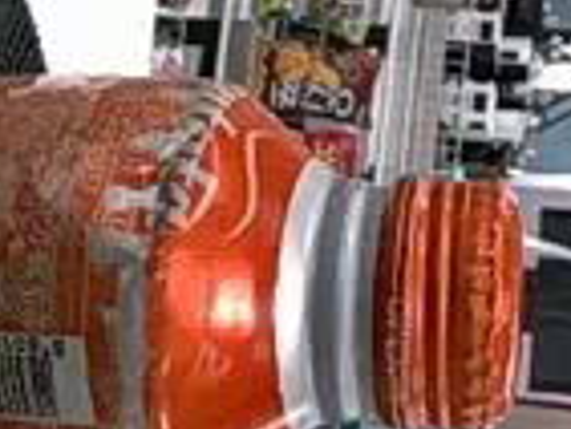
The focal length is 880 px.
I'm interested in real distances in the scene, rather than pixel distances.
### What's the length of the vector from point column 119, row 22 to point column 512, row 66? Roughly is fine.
approximately 7.9m

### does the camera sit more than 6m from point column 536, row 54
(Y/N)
Y

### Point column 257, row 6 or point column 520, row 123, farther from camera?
point column 520, row 123

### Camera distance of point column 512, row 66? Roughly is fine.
approximately 8.2m

